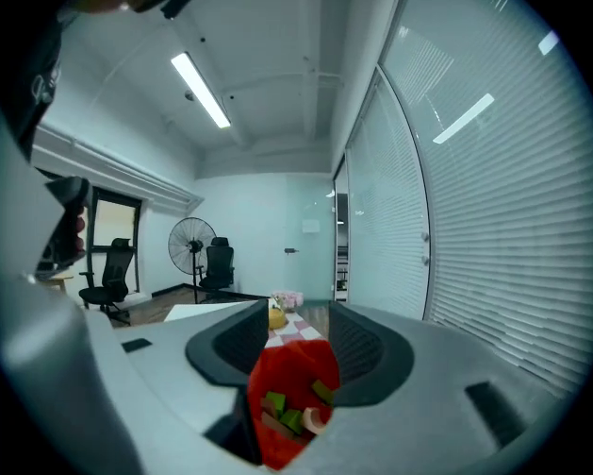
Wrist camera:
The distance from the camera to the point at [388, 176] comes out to 774 millimeters.
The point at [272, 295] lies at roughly 689 millimeters from the camera.
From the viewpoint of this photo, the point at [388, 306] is 740 millimeters away.
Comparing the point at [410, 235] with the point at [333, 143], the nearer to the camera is the point at [410, 235].
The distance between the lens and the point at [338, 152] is 1878 millimeters.
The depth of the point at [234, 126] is 2057 millimeters.
